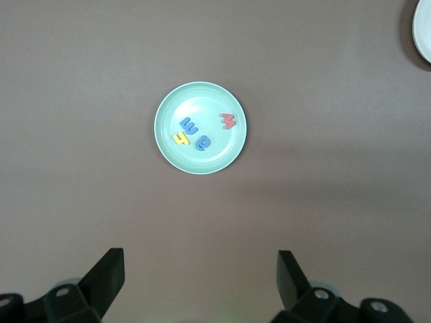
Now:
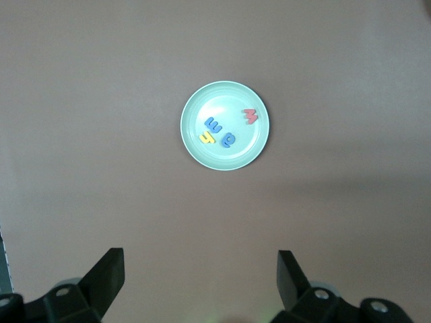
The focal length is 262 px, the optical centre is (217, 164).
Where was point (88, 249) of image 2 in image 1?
[37, 246]
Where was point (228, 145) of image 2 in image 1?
[203, 148]
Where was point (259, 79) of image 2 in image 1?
[241, 85]
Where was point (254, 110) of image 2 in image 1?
[233, 116]
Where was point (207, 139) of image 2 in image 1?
[181, 140]
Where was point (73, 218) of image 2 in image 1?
[22, 211]
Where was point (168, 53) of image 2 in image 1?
[148, 44]
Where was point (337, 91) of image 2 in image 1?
[314, 106]
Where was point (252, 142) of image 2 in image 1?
[227, 148]
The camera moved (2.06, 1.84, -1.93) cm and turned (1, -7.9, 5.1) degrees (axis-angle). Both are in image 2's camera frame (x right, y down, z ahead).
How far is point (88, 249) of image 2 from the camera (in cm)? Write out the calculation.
In image 1: (37, 246)
Lens distortion: small
Without the rotation = (37, 246) rotated by (-1, 7.9, -5.1) degrees = (92, 258)
Disparity in y = 258 − 249 = 9 px, too small to triangulate
Estimated depth ≈ 71.0 cm
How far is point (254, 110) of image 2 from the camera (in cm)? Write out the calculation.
In image 1: (233, 116)
Lens distortion: small
Without the rotation = (233, 116) rotated by (-1, 7.9, -5.1) degrees = (265, 117)
Disparity in x = 265 − 254 = 11 px
Pixels from centre = 265 − 217 = 48 px
Depth = (focal length × move right − pixels from centre × move ahead) ÷ disparity = (262 × 2.06 − 48 × (-1.93)) ÷ 11 = (539.72 − (-92.64)) ÷ 11 = 632.36 ÷ 11 = 57.5 cm
